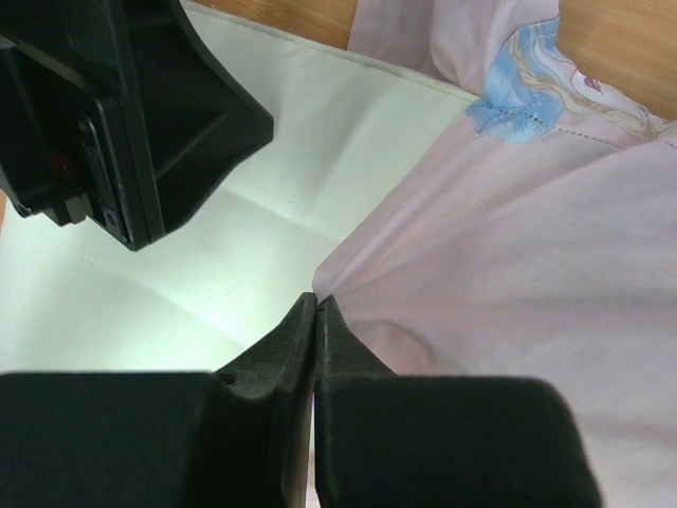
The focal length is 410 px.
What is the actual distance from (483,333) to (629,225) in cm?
7.2

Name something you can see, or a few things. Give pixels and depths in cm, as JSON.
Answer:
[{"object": "pillow", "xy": [243, 212], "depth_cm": 20.3}]

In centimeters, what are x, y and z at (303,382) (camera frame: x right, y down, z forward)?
(-0.6, 2.4, 7.3)

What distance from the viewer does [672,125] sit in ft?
0.551

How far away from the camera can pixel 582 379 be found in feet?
0.529

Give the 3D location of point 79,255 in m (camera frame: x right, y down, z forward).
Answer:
(-0.147, 0.003, 0.234)

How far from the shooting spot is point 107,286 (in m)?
0.229

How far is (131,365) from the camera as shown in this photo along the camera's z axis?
0.224 metres

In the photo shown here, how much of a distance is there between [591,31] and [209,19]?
0.655ft

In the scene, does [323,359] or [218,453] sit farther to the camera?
[323,359]

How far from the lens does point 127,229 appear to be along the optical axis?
123 millimetres

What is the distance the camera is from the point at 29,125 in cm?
11.0

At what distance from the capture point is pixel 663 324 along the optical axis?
15.8cm

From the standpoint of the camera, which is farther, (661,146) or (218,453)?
(661,146)

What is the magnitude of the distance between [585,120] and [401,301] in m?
0.107

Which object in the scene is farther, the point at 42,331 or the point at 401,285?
the point at 42,331

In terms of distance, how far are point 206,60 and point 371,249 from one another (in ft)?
0.290

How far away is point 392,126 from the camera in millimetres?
179
